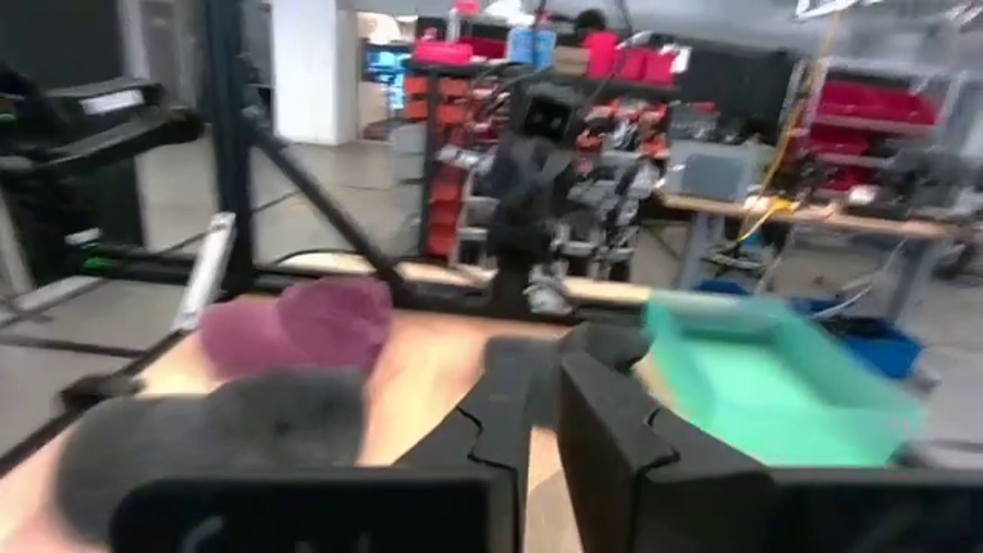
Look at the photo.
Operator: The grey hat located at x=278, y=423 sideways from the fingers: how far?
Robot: Taken left-right from the claw, the grey hat located at x=278, y=423 is located 181 mm left.
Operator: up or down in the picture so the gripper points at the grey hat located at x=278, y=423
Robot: In the wrist camera image, pointing straight at the grey hat located at x=278, y=423 requires the gripper to move down.
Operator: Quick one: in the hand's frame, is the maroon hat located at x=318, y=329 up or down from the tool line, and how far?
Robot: The up/down move of the end effector in its own frame that lines it up with the maroon hat located at x=318, y=329 is 166 mm down.
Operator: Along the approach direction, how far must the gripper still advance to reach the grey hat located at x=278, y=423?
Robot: The along-axis distance from the fingertips to the grey hat located at x=278, y=423 works out to 231 mm.
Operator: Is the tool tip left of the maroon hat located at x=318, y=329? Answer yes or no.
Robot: No.
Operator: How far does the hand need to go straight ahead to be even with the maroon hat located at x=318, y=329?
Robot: The gripper's remaining advance to be level with the maroon hat located at x=318, y=329 is 360 mm.
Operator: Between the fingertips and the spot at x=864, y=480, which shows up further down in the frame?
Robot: In the frame, the spot at x=864, y=480 appears further down.
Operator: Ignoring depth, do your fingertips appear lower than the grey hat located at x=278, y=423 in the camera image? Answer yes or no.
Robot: No.
